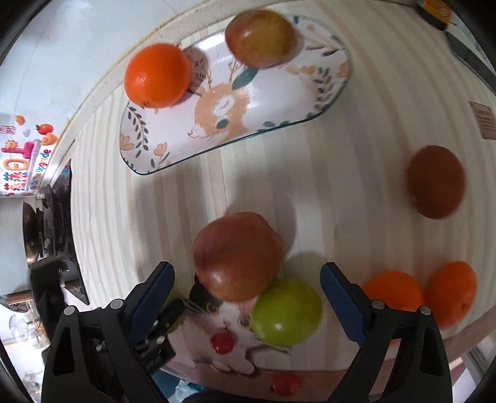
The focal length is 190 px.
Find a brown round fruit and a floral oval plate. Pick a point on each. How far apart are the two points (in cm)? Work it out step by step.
Brown round fruit: pixel (238, 254), depth ≈ 12.1 cm
Floral oval plate: pixel (231, 101), depth ≈ 16.7 cm
Difference in the image plane ≈ 13.6 cm
Depth difference = 16.7 − 12.1 = 4.6 cm
Straight-line distance = √(difference in the image plane² + depth difference²) = √(13.6² + 4.6²) = 14.4 cm
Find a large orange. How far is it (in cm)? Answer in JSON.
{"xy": [157, 77], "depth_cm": 13.1}
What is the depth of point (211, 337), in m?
0.18
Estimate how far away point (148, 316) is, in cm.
7.3
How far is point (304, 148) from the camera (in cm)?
15.2
